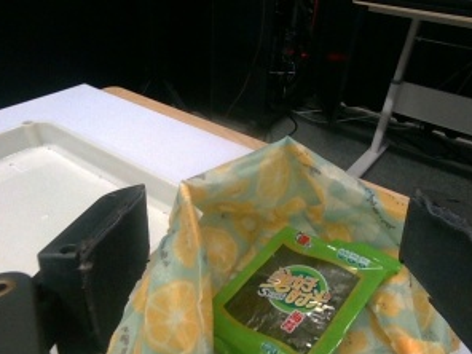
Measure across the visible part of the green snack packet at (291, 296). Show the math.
Actual size ≈ 9.9 cm
Edges: (248, 265), (343, 334)
Size in pixels = √((343 − 248)² + (334 − 265)²) = 117 px
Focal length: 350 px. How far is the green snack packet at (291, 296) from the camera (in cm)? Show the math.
Depth = focal length × actual size ÷ size in pixels = 350 × 9.9 ÷ 117 = 29.6 cm
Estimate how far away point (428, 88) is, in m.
1.492
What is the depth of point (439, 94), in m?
1.476
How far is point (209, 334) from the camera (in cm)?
19.8
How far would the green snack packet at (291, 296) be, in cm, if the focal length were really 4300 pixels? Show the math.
Depth = focal length × actual size ÷ size in pixels = 4300 × 9.9 ÷ 117 = 363.8 cm
